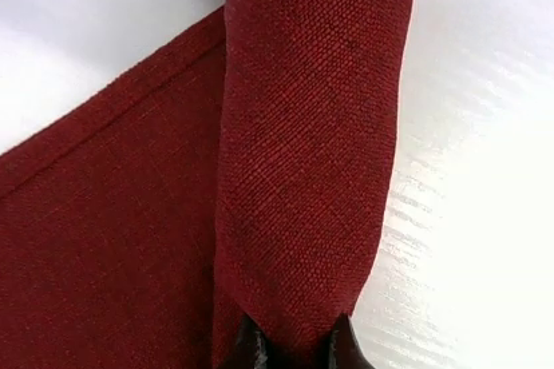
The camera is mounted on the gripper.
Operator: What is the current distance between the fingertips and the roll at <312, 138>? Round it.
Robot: 0.06 m
